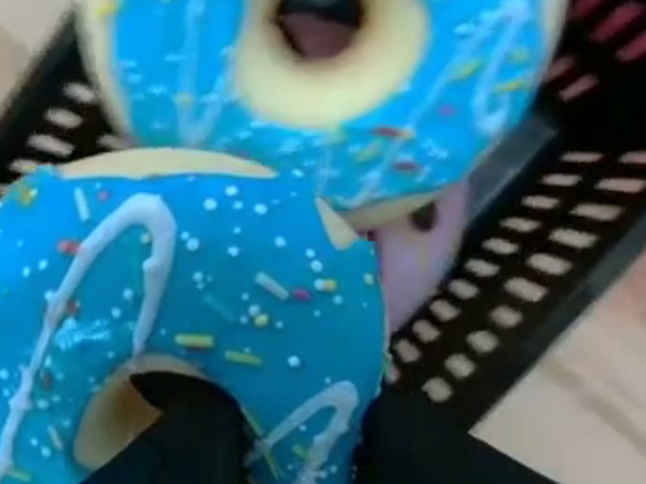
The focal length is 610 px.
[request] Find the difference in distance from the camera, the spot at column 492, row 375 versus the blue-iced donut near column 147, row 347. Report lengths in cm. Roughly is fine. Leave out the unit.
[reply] 4
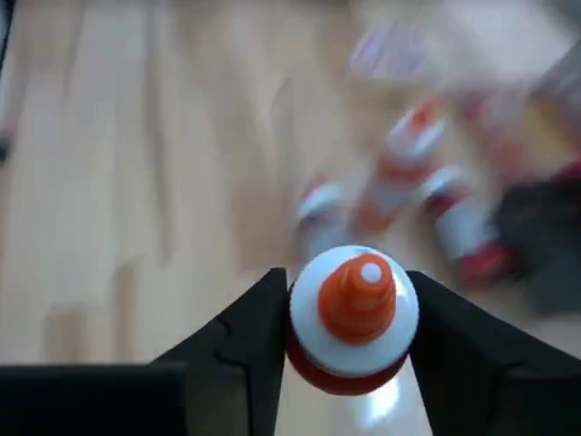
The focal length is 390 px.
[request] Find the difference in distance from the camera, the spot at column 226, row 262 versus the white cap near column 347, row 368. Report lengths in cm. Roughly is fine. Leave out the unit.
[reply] 22
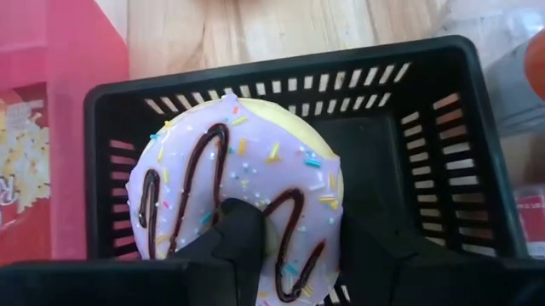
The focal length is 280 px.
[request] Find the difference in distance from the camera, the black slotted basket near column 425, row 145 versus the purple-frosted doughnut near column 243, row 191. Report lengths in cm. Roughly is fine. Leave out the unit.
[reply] 4
